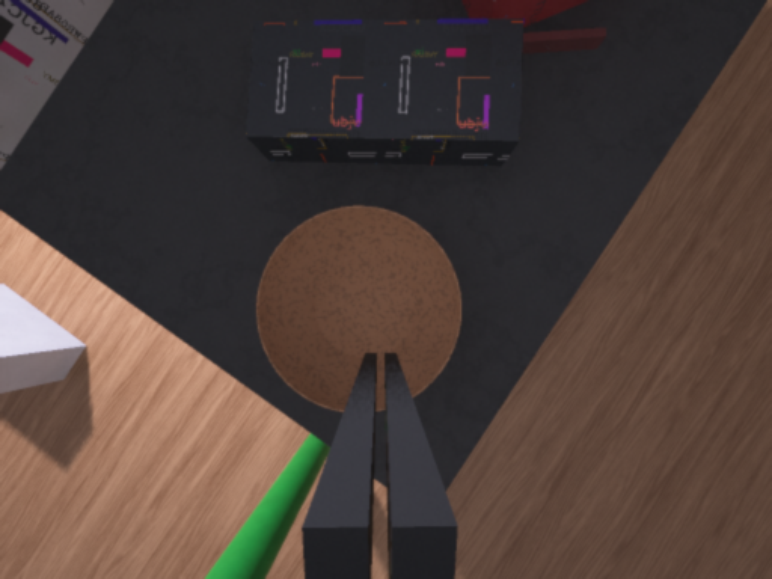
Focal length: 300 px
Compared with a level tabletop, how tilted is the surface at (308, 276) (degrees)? 44°
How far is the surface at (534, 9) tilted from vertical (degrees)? 0°
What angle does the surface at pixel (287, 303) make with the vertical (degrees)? 39°
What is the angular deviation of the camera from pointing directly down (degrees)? 4°
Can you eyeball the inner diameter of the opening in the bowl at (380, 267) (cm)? 16.8 cm
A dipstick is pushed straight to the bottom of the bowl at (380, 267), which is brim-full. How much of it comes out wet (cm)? 5.1 cm
